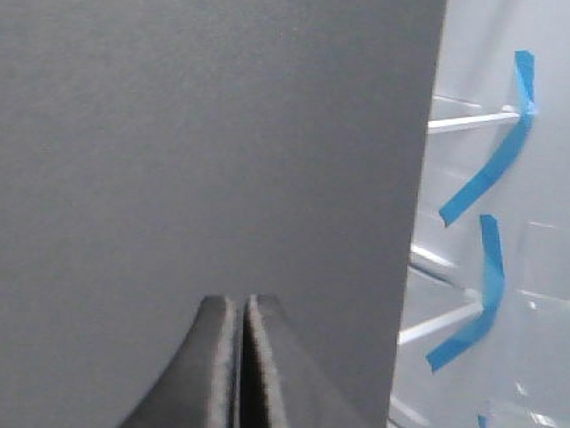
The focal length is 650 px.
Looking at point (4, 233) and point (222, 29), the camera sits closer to point (4, 233).
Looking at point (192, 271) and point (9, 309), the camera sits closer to point (9, 309).
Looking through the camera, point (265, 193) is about 31.9 cm away.
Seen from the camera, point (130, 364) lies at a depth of 29.4 cm.
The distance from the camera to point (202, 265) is 30.7 cm.
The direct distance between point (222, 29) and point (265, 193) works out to 8.3 cm.
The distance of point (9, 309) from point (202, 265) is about 9.0 cm.
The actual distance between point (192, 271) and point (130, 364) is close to 4.9 cm.
